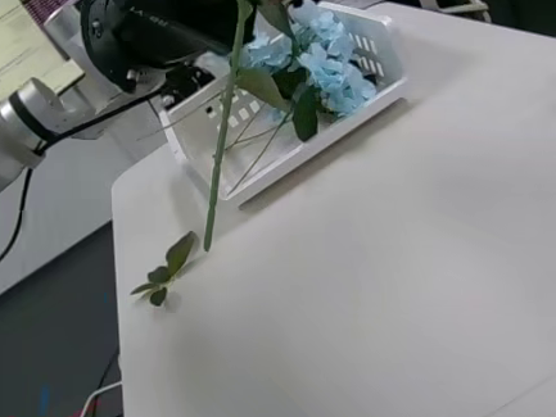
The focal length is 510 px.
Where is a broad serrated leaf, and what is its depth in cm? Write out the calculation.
Location: (263, 86)
Edge pixels: (258, 98), (272, 74)
Size in pixels = sqrt((272 - 258)**2 + (98 - 74)**2) = 28 px
Actual size ~ 4.3 cm
Depth = focal length * actual size / size in pixels = 510 * 4.3 / 28 = 78.3 cm
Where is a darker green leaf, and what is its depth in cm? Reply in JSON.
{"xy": [304, 117], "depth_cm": 71.0}
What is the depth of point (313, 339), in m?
0.523
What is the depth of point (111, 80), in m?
0.454
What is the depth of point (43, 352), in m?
2.258
